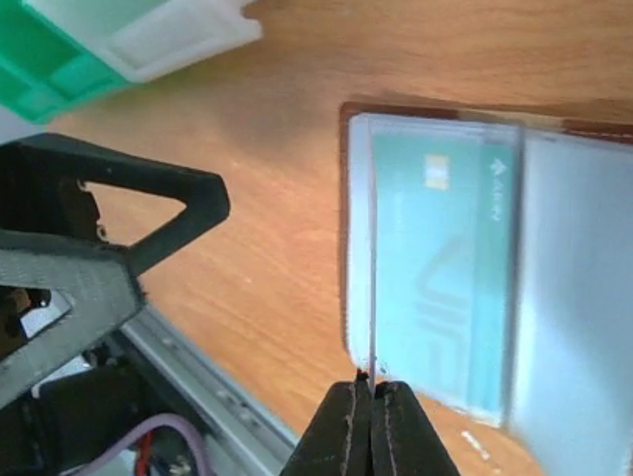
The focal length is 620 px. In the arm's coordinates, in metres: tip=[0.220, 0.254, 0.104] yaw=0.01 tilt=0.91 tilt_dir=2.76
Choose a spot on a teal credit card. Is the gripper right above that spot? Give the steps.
Teal credit card: at (445, 184)
Spot straight below the gripper: (616, 309)
Gap right in the image ≈ -0.064 m
Gap up in the image ≈ 0.023 m
Image right, in the arm's axes = (cos(yaw), sin(yaw)) = (cos(0.01), sin(0.01)) = (1.000, 0.010)
Image up, in the arm's axes = (-sin(yaw), cos(yaw)) = (-0.010, 1.000)
Move = gap right × image right + gap up × image up = -0.064 × (1.000, 0.010) + 0.023 × (-0.010, 1.000) = (-0.064, 0.022) m
Target = tip + move = (0.220, 0.254) + (-0.064, 0.022) = (0.156, 0.276) m
Distance to move = √((-0.064)² + 0.022²) = 0.068 m
Lined up (within 0.02 m)? 0.068 ≥ 0.02, so no
